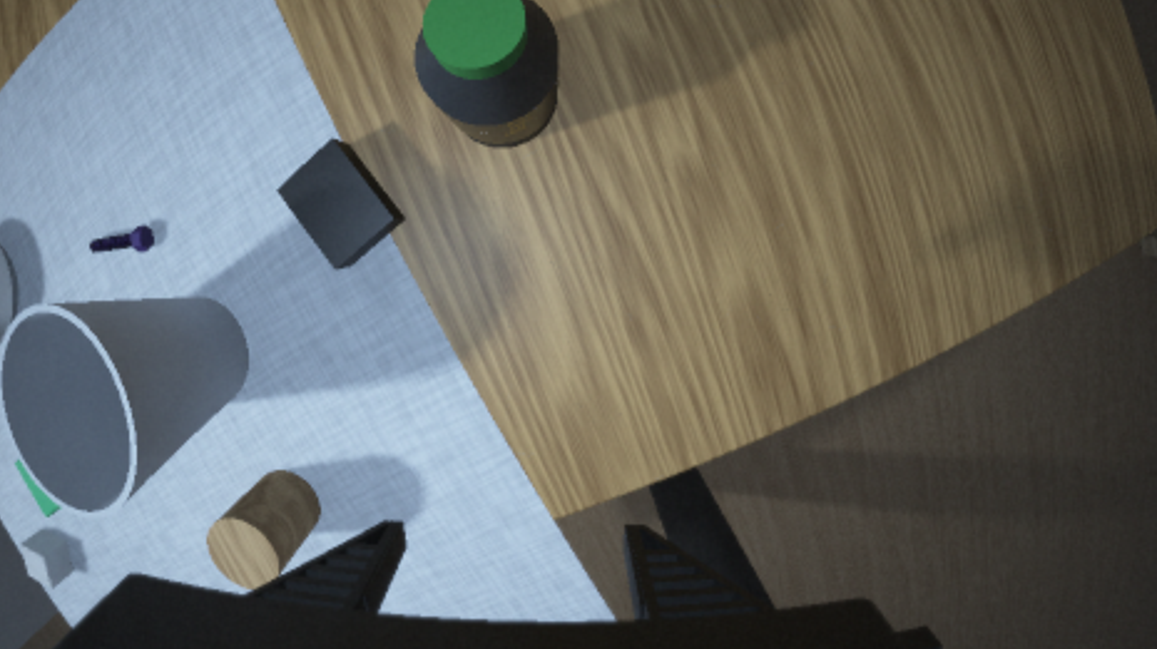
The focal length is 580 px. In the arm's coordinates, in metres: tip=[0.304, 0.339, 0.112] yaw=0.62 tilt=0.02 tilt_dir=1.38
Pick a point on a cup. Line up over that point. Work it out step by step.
Cup: pixel (80, 401)
Spot straight below the gripper: (535, 359)
Gap right in the image ≈ -0.214 m
Gap up in the image ≈ -0.003 m
Image right, in the arm's axes = (cos(yaw), sin(yaw)) = (cos(0.62), sin(0.62)) = (0.814, 0.581)
Image up, in the arm's axes = (-sin(yaw), cos(yaw)) = (-0.581, 0.814)
Move = gap right · image right + gap up · image up = -0.214 · (0.814, 0.581) + (-0.003) · (-0.581, 0.814) = (-0.172, -0.127) m
New position = tip + move = (0.304, 0.339) + (-0.172, -0.127) = (0.132, 0.212) m
Length of the move = √((-0.172)² + (-0.127)²) = 0.214 m
Lined up to begin with (within 0.02 m)? 0.214 ≥ 0.02, so no
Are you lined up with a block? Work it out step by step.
Block: pixel (339, 205)
Spot straight below the gripper: (535, 359)
Gap right in the image ≈ -0.084 m
Gap up in the image ≈ 0.075 m
Image right, in the arm's axes = (cos(yaw), sin(yaw)) = (cos(0.62), sin(0.62)) = (0.814, 0.581)
Image up, in the arm's axes = (-sin(yaw), cos(yaw)) = (-0.581, 0.814)
Move = gap right · image right + gap up · image up = -0.084 · (0.814, 0.581) + 0.075 · (-0.581, 0.814) = (-0.112, 0.012) m
New position = tip + move = (0.304, 0.339) + (-0.112, 0.012) = (0.192, 0.351) m
Length of the move = √((-0.112)² + 0.012²) = 0.113 m
Lined up (within 0.02 m)? 0.113 ≥ 0.02, so no
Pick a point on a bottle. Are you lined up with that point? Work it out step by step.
Bottle: pixel (488, 60)
Spot straight below the gripper: (535, 359)
Gap right in the image ≈ -0.009 m
Gap up in the image ≈ 0.111 m
Image right, in the arm's axes = (cos(yaw), sin(yaw)) = (cos(0.62), sin(0.62)) = (0.814, 0.581)
Image up, in the arm's axes = (-sin(yaw), cos(yaw)) = (-0.581, 0.814)
Move = gap right · image right + gap up · image up = -0.009 · (0.814, 0.581) + 0.111 · (-0.581, 0.814) = (-0.072, 0.085) m
New position = tip + move = (0.304, 0.339) + (-0.072, 0.085) = (0.232, 0.424) m
Length of the move = √((-0.072)² + 0.085²) = 0.111 m
Lined up (within 0.02 m)? 0.111 ≥ 0.02, so no
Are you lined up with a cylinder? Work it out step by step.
Cylinder: pixel (264, 528)
Spot straight below the gripper: (535, 359)
Gap right in the image ≈ -0.125 m
Gap up in the image ≈ -0.067 m
Image right, in the arm's axes = (cos(yaw), sin(yaw)) = (cos(0.62), sin(0.62)) = (0.814, 0.581)
Image up, in the arm's axes = (-sin(yaw), cos(yaw)) = (-0.581, 0.814)
Move = gap right · image right + gap up · image up = -0.125 · (0.814, 0.581) + (-0.067) · (-0.581, 0.814) = (-0.063, -0.127) m
New position = tip + move = (0.304, 0.339) + (-0.063, -0.127) = (0.241, 0.212) m
Length of the move = √((-0.063)² + (-0.127)²) = 0.142 m
Lined up (within 0.02 m)? 0.142 ≥ 0.02, so no
